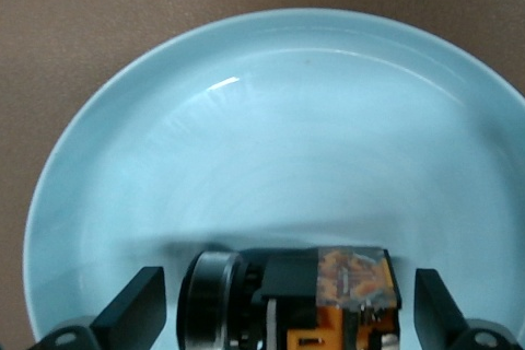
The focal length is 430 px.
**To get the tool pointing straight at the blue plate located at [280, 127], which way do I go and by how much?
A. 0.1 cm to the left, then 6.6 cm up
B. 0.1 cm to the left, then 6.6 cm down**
A

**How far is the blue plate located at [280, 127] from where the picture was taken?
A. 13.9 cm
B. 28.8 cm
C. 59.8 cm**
A

